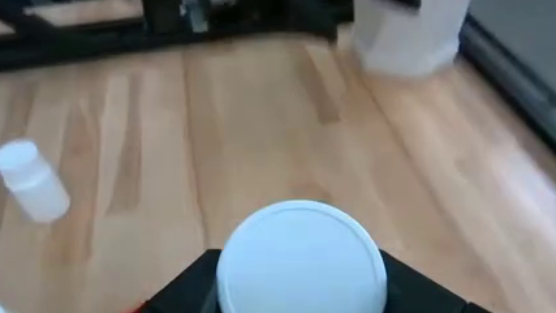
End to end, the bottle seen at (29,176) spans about 7.8 cm.
